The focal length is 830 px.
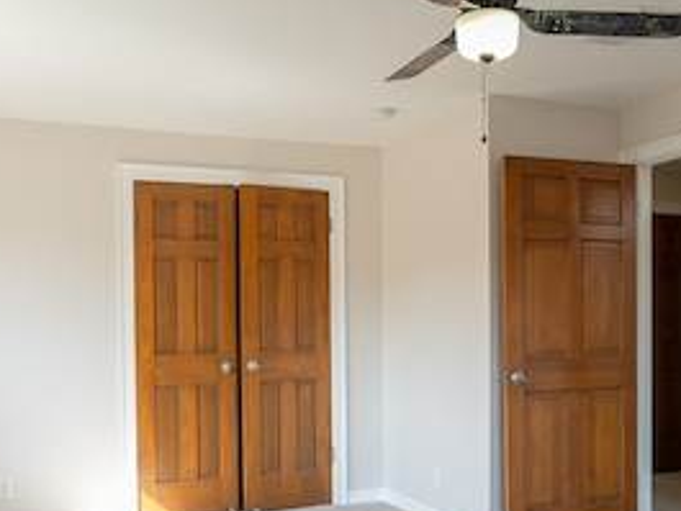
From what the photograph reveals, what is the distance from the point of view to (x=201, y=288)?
212 inches

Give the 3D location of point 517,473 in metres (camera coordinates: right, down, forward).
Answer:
(0.94, 1.15, 4.22)

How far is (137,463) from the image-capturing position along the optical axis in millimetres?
5149

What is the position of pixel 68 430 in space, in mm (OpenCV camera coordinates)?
(-1627, 1067, 5069)

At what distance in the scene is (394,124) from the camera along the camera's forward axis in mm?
5211

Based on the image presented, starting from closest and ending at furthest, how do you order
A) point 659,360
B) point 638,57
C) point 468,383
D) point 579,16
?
point 579,16, point 638,57, point 468,383, point 659,360

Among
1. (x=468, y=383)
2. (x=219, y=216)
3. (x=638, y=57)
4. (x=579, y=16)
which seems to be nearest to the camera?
(x=579, y=16)

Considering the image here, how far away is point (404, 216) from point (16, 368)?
2547mm

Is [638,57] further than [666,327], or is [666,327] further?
[666,327]

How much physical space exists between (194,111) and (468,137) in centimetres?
158

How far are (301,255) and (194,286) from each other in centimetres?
74

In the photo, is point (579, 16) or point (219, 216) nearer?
point (579, 16)

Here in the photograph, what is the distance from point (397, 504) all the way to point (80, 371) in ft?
7.17

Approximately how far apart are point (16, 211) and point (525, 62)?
9.98 feet

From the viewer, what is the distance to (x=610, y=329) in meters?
4.51

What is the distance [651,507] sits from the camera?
4.94 metres

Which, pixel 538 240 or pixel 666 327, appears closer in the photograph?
pixel 538 240

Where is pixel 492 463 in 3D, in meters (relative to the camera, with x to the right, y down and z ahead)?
(0.82, 1.13, 4.35)

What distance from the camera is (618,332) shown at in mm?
4517

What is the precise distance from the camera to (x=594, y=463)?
441 centimetres

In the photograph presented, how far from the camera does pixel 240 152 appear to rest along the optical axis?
5.61m

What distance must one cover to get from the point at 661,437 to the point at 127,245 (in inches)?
174

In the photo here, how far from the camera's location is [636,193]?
467cm
